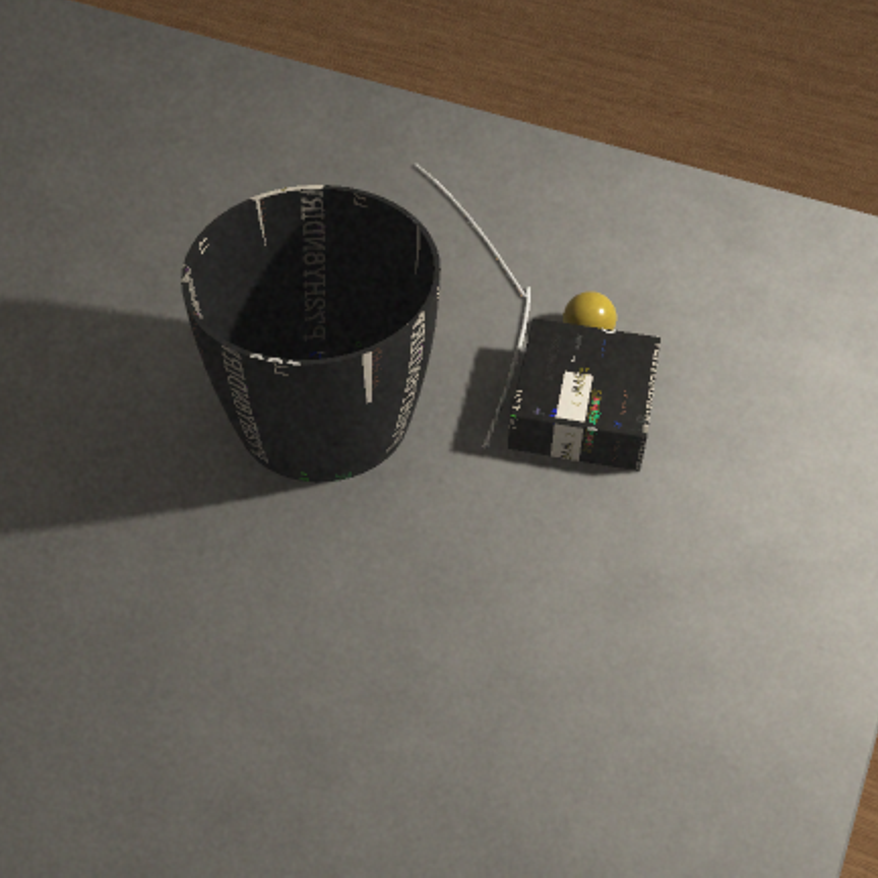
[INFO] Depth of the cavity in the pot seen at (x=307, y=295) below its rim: 14.3 centimeters
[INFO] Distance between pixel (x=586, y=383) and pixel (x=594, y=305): 7.6 centimeters
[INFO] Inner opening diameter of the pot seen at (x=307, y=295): 16.1 centimeters
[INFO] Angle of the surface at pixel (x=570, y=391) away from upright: 90 deg
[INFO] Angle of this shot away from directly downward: 39 deg
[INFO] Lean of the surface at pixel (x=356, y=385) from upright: 4 deg
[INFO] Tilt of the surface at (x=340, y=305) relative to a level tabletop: 79 deg
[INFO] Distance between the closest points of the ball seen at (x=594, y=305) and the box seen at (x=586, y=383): 0.5 centimeters
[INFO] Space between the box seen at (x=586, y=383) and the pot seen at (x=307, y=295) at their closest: 6.4 centimeters
